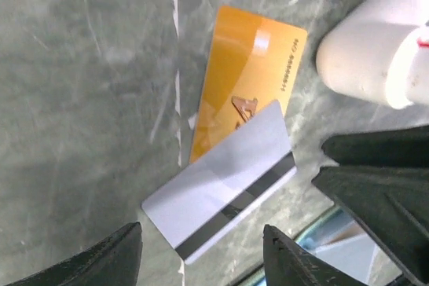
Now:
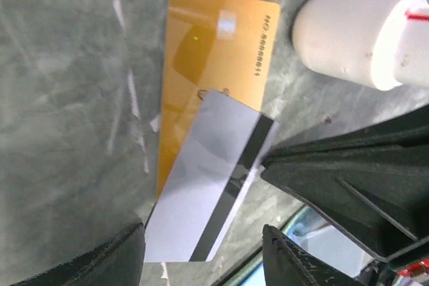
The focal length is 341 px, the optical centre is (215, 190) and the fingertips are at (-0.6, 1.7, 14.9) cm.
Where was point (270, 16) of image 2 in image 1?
[298, 40]
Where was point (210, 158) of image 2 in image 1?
[234, 162]
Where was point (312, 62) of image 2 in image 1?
[332, 82]
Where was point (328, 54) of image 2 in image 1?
[347, 74]
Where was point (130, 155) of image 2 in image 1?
[167, 147]
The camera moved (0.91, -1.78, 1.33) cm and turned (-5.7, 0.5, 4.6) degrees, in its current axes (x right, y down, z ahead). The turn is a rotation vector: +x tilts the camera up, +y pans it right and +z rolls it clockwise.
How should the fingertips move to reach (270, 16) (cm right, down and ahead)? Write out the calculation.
In image 1: (298, 40)
Lens distortion: small
Without the rotation = (298, 40) rotated by (5.7, -0.5, -4.6) degrees = (285, -9)
Parallax in y = -9 − 16 = -25 px
Pixels from centre = -9 − 190 = -199 px
Depth = (focal length × move down − pixels from centre × move ahead) / parallax = (341 × (-1.78) − (-199) × 1.33) / (-25) = (-606.98 − (-264.67)) / (-25) = -342.31 / (-25) = 13.7 cm
Right of the camera = (x − centre x) × depth / focal length = (270 − 215) × 13.7 / 341 = 2.2 cm
Down from the camera = (y − centre y) × depth / focal length = (16 − 190) × 13.7 / 341 = -7.0 cm
Offset = (right, down, depth) − fingertips = (2.2, -7.0, 13.7) − (-0.6, 1.7, 14.9) = (2.8, -8.7, -1.2) cm
Between the fingers? no
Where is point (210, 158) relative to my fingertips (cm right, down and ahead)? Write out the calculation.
In image 1: (234, 162)
Lens distortion: small
Without the rotation = (234, 162) rotated by (5.7, -0.5, -4.6) degrees = (228, 126)
Parallax in y = 126 − 158 = -32 px
Pixels from centre = 126 − 190 = -64 px
Depth = (focal length × move down − pixels from centre × move ahead) / parallax = (341 × (-1.78) − (-64) × 1.33) / (-32) = (-606.98 − (-85.12)) / (-32) = -521.86 / (-32) = 16.3 cm
Right of the camera = (x − centre x) × depth / focal length = (210 − 215) × 16.3 / 341 = -0.2 cm
Down from the camera = (y − centre y) × depth / focal length = (158 − 190) × 16.3 / 341 = -1.5 cm
Offset = (right, down, depth) − fingertips = (-0.2, -1.5, 16.3) − (-0.6, 1.7, 14.9) = (0.4, -3.2, 1.4) cm
Between the fingers? no
